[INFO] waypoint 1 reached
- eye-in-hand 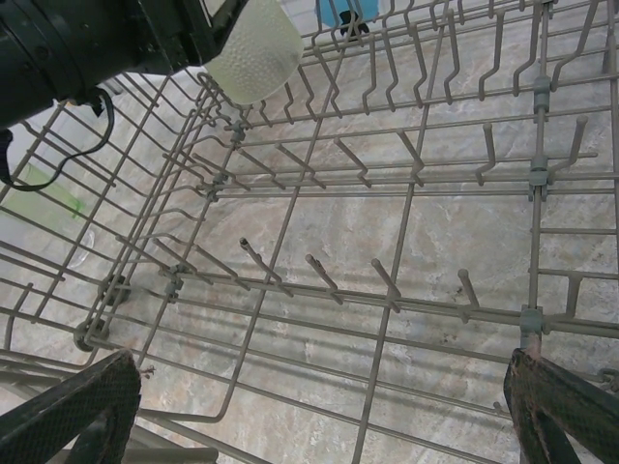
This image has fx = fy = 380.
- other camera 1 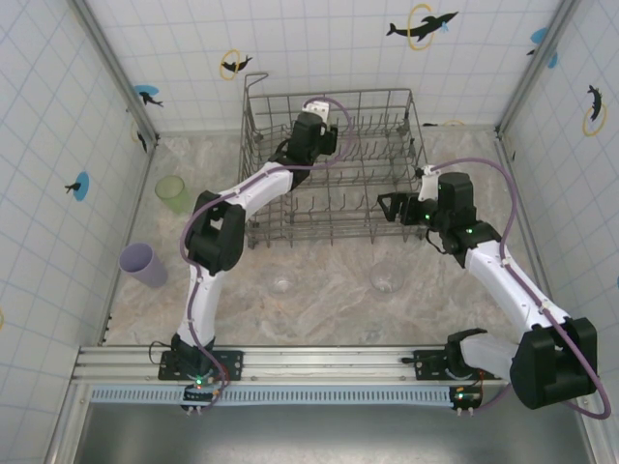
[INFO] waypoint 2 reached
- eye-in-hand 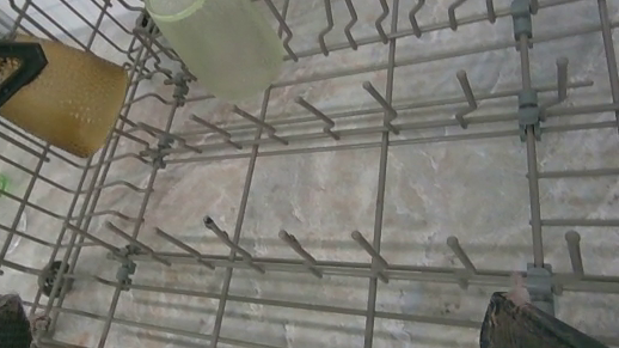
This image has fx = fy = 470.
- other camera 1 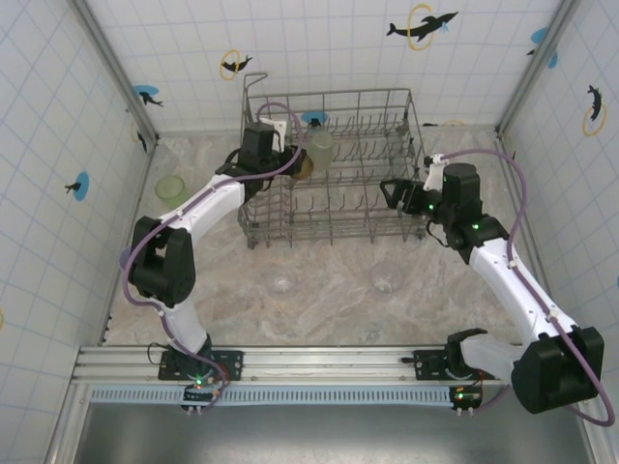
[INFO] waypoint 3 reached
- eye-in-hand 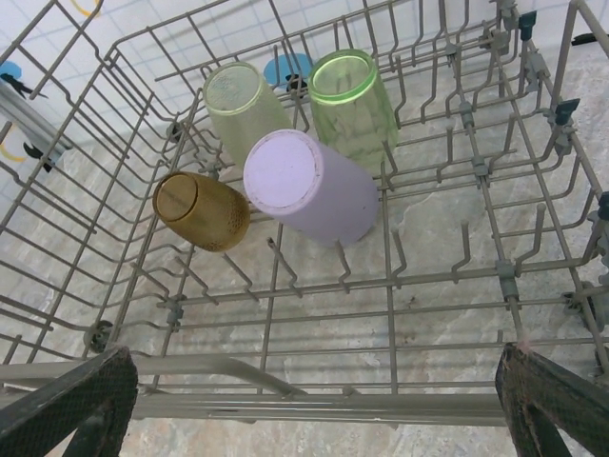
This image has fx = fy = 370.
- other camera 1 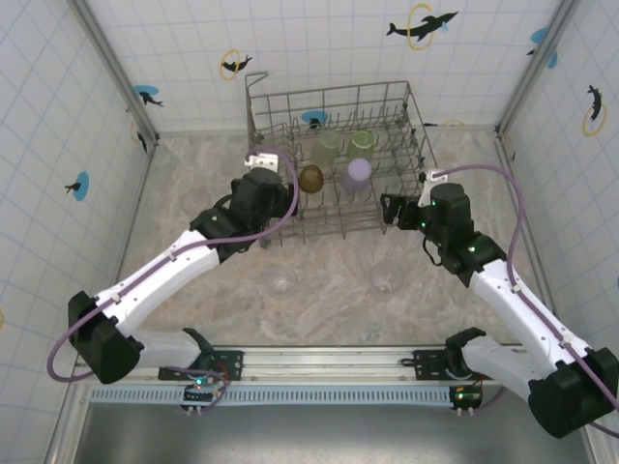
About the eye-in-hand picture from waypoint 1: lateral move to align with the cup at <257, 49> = Left by 0.048 m.
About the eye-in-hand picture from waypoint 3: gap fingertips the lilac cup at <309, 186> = 0.161 m.
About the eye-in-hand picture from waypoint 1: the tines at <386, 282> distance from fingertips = 0.199 m.
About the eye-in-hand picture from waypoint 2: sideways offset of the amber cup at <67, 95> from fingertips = Left by 0.120 m.
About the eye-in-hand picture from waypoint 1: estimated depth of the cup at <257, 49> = 0.282 m.
